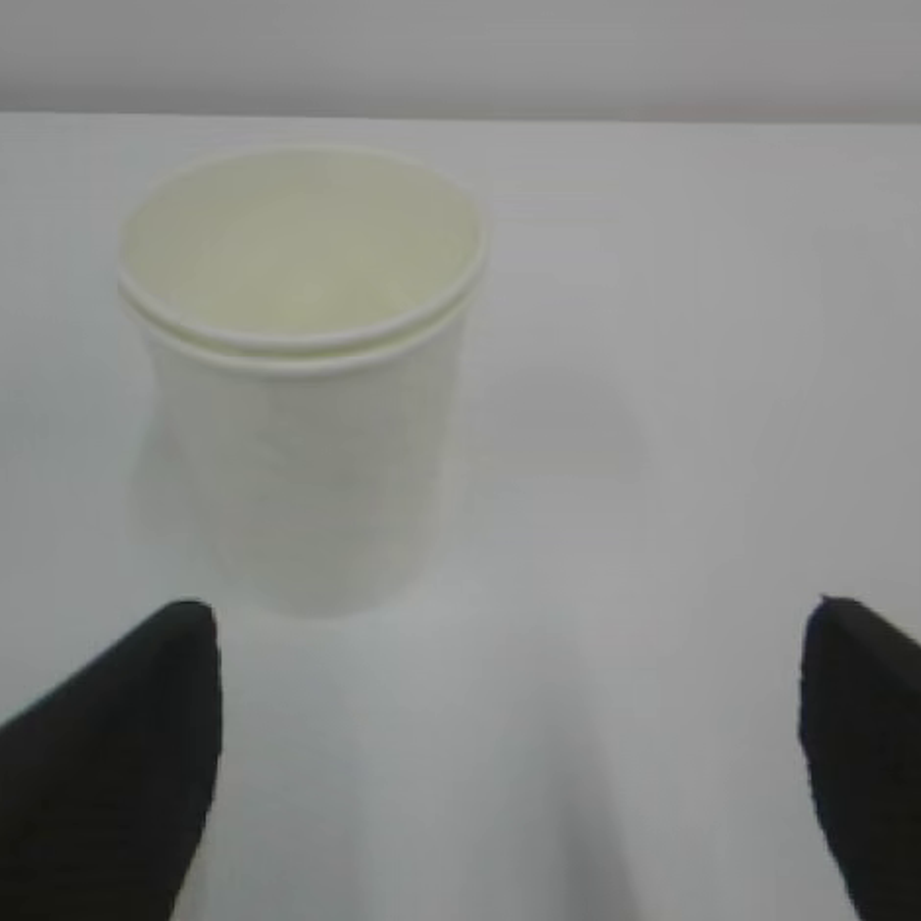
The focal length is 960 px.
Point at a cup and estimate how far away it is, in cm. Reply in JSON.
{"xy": [300, 279], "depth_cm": 21.9}
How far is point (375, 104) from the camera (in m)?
0.440
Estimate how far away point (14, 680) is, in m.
0.201
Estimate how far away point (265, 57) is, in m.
0.422
